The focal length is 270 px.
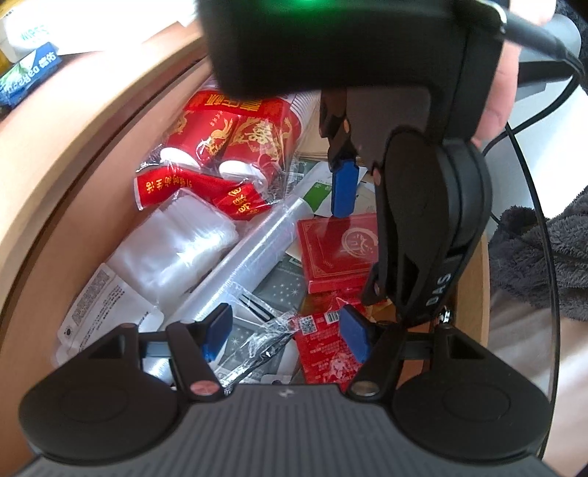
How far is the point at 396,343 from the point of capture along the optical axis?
0.082 meters

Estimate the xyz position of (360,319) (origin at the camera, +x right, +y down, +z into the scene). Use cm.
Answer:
(3.3, 3.5, 11.9)

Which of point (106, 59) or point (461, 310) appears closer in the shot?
point (106, 59)

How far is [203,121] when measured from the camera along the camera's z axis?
0.844ft

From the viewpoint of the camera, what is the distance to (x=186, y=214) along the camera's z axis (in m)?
0.249

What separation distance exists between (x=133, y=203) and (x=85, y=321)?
141mm

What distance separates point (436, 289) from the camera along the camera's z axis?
0.299 ft

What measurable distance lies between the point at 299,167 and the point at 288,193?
6.6cm

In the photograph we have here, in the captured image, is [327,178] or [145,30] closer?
[145,30]

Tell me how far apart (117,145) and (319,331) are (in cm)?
26.1

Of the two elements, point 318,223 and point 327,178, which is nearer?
point 318,223

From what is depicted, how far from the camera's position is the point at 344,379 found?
180 millimetres

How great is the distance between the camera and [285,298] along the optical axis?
23.1 cm

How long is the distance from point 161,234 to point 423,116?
0.770 ft

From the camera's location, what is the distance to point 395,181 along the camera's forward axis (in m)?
0.092

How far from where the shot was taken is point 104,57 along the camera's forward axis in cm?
8.1

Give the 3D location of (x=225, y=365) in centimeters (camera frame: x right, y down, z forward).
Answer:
(-5.3, 10.2, 20.9)
